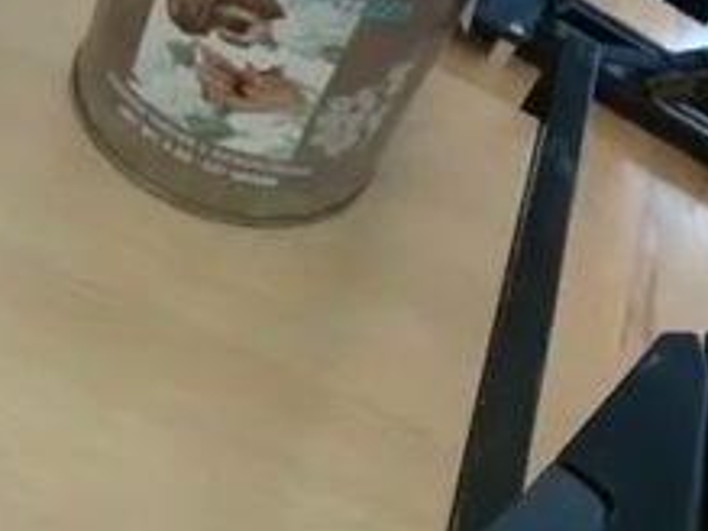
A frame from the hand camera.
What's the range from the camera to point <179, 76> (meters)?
About 0.232m.
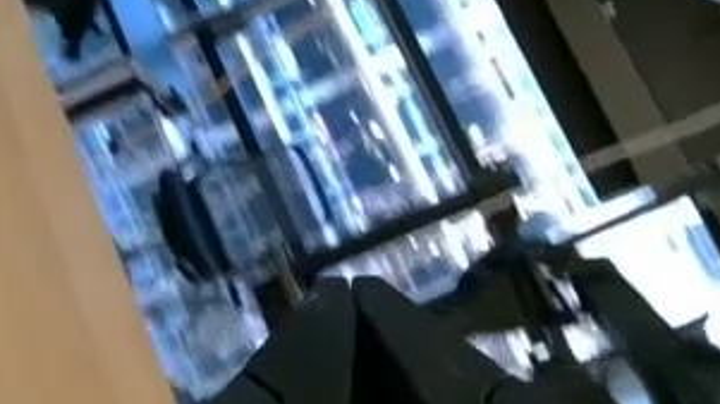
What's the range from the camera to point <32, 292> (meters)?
About 0.273m.
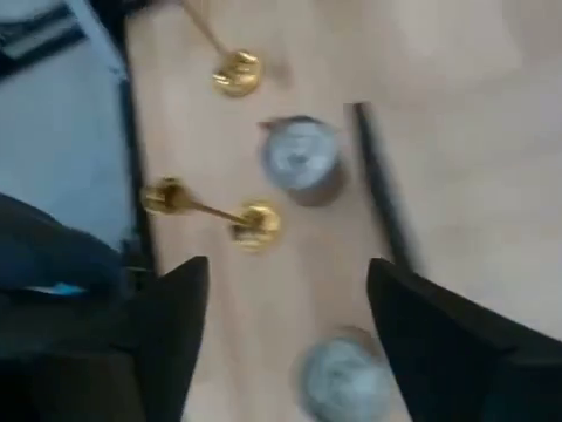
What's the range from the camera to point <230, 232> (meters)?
About 0.470m.
